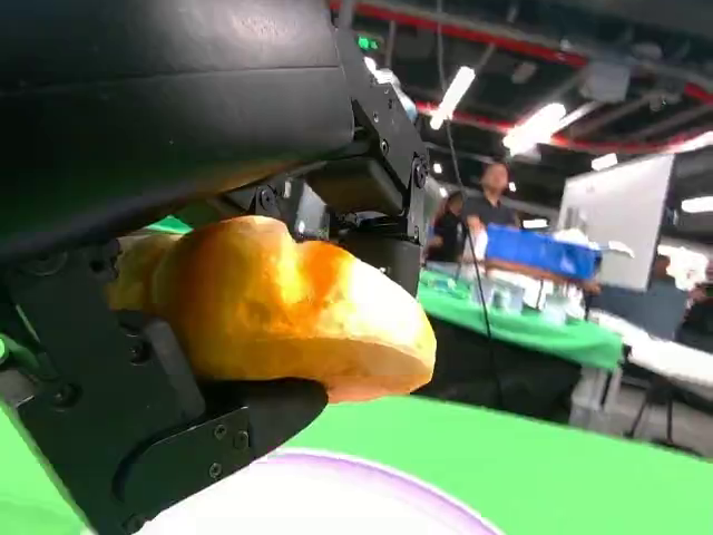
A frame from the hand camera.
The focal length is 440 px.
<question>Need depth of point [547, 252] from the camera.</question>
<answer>92.3 cm</answer>
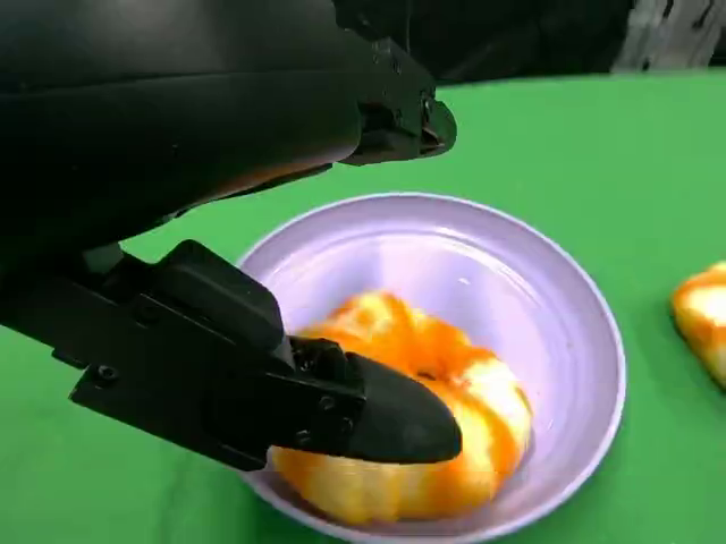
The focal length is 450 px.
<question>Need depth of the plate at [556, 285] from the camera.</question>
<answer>25.1 cm</answer>
